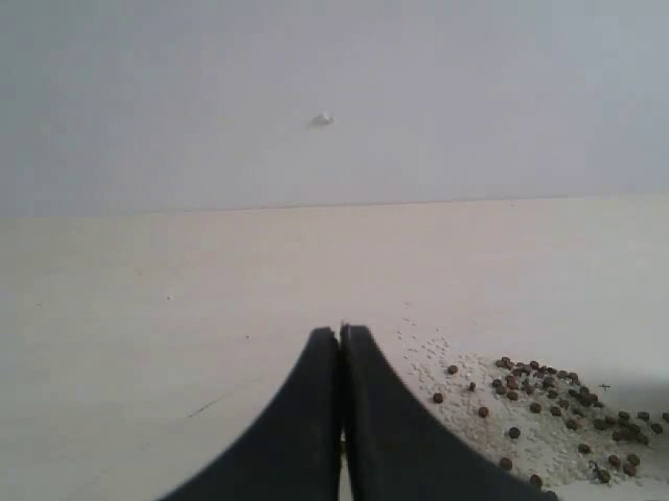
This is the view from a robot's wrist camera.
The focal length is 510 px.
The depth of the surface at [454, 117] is 72 cm.
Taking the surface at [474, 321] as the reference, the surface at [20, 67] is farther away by 9 cm.
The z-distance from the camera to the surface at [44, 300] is 50 cm.
